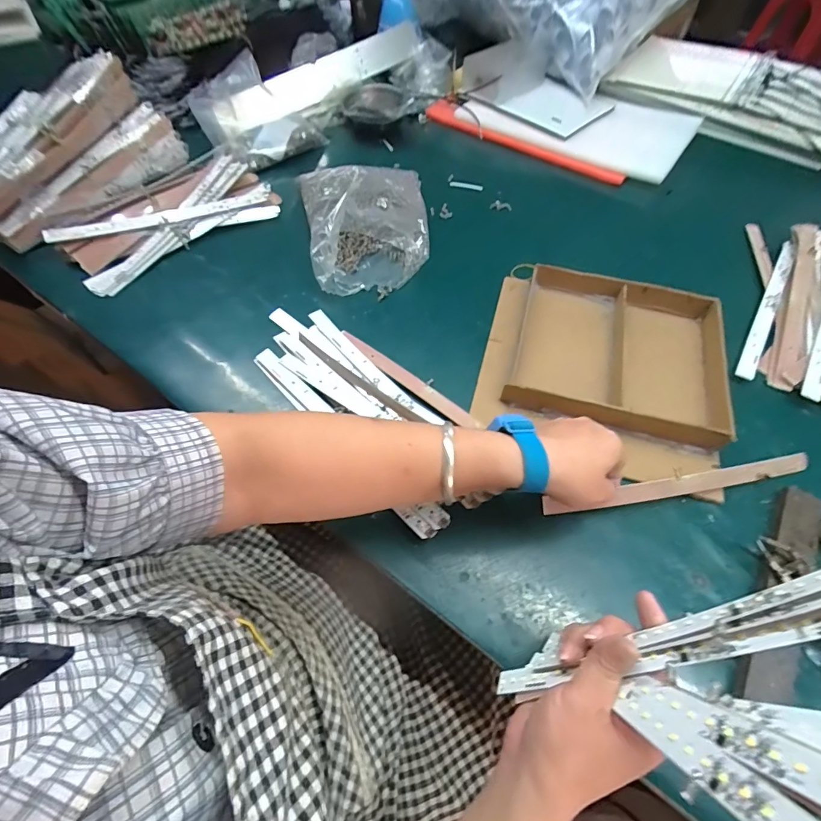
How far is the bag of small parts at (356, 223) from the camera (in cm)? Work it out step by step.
Opposite edges: (378, 167), (379, 299)
True span ≈ 18.5 cm
Span in the image = sqrt((379 - 378)^2 + (299 - 167)^2) = 132 px
Focal length ≈ 420 px
Distance from the camera = focal length * true span / span in the image = 420 * 18.5 / 132 = 58.9 cm
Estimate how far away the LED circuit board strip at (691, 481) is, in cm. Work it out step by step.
Opposite edges: (542, 510), (807, 463)
True span ≈ 25.5 cm
Span in the image = sqrt((807 - 542)^2 + (510 - 463)^2) = 269 px
Distance from the camera = focal length * true span / span in the image = 420 * 25.5 / 269 = 39.8 cm
